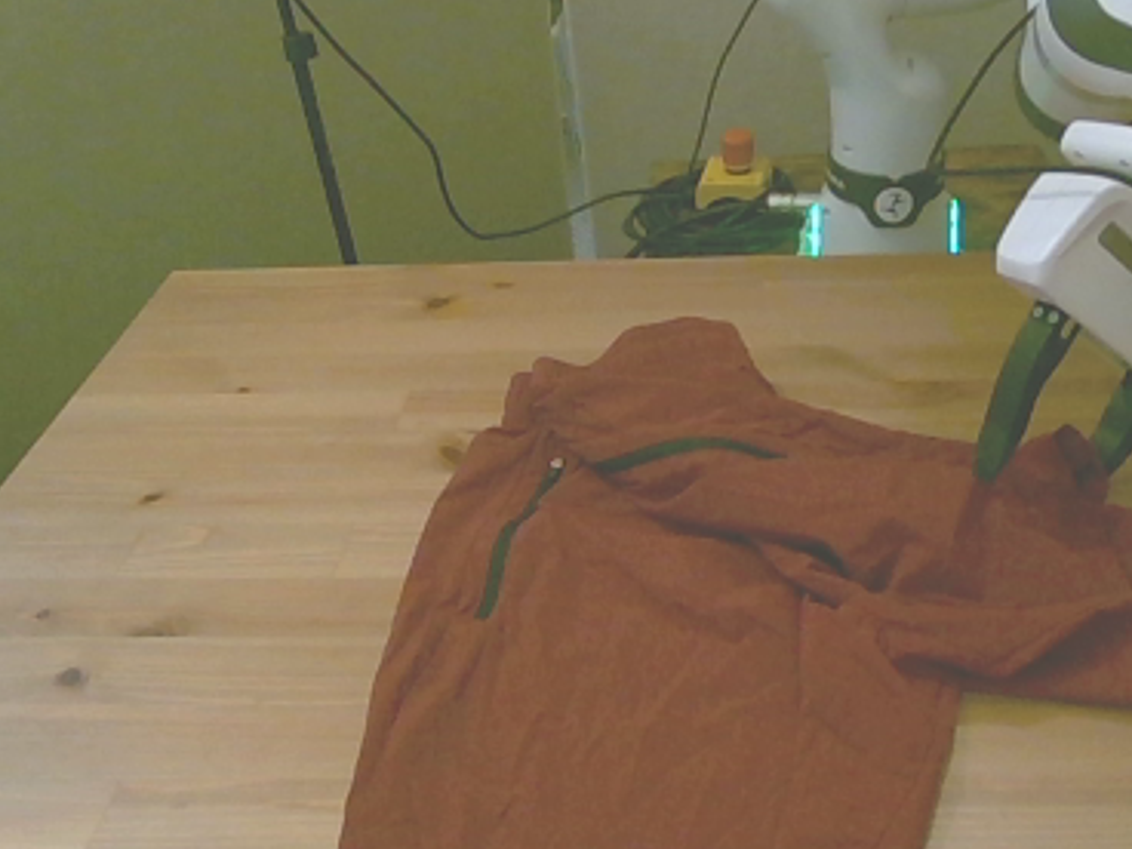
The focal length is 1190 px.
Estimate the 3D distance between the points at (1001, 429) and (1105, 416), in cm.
9.9
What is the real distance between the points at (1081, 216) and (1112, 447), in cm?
16.1
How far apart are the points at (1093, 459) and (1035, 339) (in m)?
0.105
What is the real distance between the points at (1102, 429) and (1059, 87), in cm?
20.7
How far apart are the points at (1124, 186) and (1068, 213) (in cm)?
3.3
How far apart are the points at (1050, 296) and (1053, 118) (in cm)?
17.8
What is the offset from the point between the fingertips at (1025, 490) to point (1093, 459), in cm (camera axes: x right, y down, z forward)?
4.6, -1.6, 2.2
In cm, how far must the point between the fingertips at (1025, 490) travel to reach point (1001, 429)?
5.5
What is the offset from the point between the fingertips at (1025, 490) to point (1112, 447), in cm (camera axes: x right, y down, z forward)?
5.5, -2.4, 1.6
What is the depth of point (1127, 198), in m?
0.626
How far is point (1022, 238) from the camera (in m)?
0.633
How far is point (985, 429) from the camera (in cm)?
66.4
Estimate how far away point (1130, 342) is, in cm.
67.0
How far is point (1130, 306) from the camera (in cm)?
66.0
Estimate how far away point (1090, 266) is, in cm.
63.5
